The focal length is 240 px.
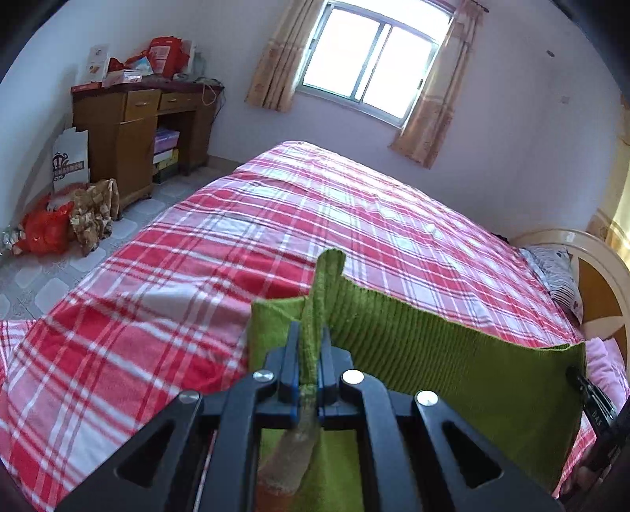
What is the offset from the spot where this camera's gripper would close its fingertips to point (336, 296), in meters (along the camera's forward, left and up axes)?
(0.020, -0.018, 0.017)

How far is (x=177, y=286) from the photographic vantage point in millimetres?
210

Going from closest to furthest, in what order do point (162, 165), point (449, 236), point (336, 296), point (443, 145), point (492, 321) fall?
point (336, 296) → point (492, 321) → point (449, 236) → point (162, 165) → point (443, 145)

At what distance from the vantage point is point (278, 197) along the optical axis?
0.458 meters

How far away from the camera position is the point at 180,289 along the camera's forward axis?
20.5 centimetres

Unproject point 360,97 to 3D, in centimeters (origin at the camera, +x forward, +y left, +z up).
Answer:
(159.6, -43.8, 141.6)

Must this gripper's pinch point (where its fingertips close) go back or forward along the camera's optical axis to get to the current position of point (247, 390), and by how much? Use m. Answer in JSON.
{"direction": "back", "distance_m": 0.062}

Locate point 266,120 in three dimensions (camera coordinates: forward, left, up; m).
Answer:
(1.729, 0.344, 1.234)

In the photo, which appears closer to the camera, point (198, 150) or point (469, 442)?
point (469, 442)

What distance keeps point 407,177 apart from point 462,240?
4.399ft

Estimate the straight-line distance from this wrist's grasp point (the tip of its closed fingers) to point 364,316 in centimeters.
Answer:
3.9

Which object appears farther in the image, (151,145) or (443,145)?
(443,145)

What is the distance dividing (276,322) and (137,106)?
1.391 meters

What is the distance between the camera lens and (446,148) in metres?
1.616

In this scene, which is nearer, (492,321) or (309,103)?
(492,321)

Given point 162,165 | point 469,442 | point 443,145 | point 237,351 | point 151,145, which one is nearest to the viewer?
point 469,442

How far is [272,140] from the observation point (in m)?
1.834

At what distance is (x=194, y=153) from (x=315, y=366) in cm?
210.1

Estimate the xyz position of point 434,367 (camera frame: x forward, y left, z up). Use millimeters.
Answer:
(140, -88, -69)

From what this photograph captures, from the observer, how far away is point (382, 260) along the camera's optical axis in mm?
409

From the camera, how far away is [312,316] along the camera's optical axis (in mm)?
113

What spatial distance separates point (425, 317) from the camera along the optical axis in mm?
151

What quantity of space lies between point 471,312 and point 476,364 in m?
0.309

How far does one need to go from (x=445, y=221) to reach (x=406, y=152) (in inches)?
43.25

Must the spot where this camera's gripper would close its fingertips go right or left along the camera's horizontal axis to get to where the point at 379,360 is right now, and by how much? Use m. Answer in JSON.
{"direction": "right", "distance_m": 0.045}

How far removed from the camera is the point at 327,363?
8.5 centimetres

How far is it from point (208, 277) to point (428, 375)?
219 mm
